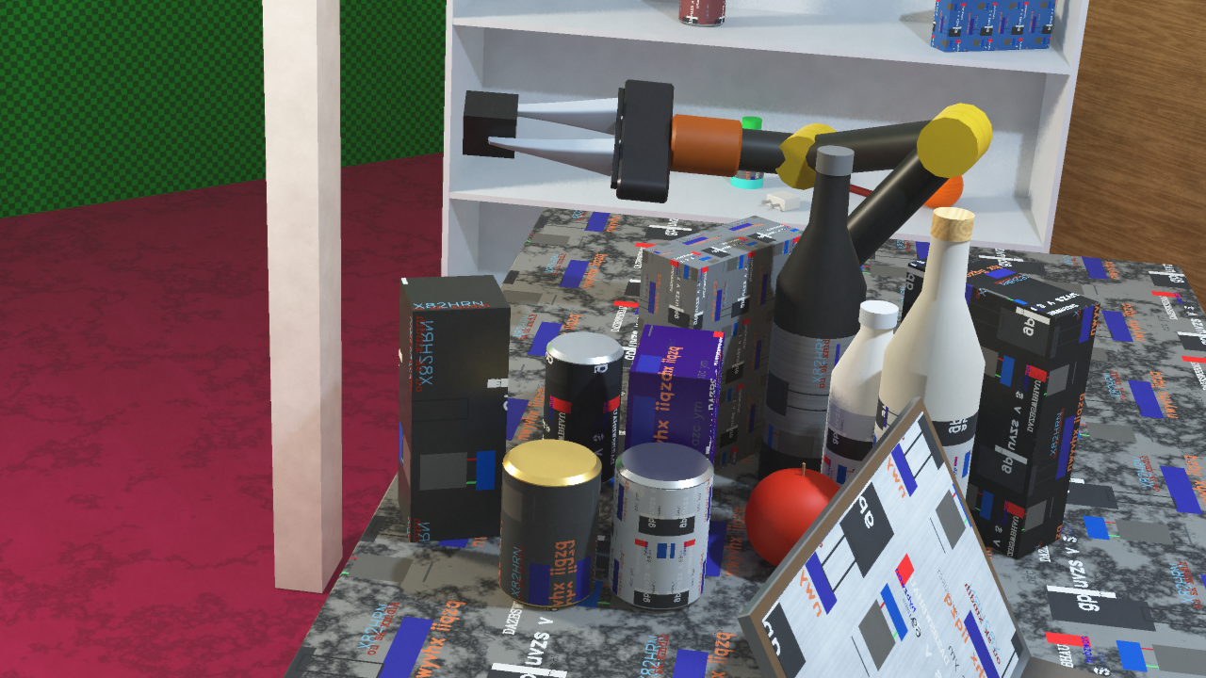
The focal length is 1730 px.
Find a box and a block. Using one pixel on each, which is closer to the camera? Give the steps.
Box: at (452, 406), depth ~ 134.8 cm
Block: at (489, 122), depth ~ 166.4 cm
Comparison: 134.8 < 166.4
Closer to the camera: box
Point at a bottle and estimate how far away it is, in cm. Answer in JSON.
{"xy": [811, 322], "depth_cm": 143.1}
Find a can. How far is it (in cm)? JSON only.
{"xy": [584, 394], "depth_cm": 145.1}
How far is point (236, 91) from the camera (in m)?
4.98
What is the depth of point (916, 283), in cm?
143.0
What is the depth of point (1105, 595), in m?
1.36
